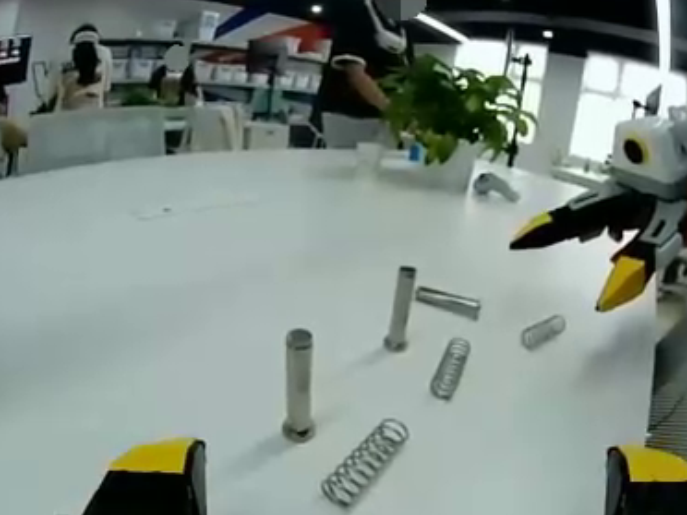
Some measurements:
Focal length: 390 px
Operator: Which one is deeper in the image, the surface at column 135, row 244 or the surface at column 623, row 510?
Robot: The surface at column 135, row 244.
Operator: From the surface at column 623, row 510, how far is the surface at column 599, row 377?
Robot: Approximately 22.3 centimeters.
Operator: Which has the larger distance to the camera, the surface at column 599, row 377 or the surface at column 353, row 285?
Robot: The surface at column 353, row 285.
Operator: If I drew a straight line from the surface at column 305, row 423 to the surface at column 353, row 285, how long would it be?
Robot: Approximately 18.7 centimeters.
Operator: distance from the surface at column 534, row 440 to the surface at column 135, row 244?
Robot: Approximately 41.6 centimeters.
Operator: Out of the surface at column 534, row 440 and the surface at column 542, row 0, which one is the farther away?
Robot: The surface at column 542, row 0.
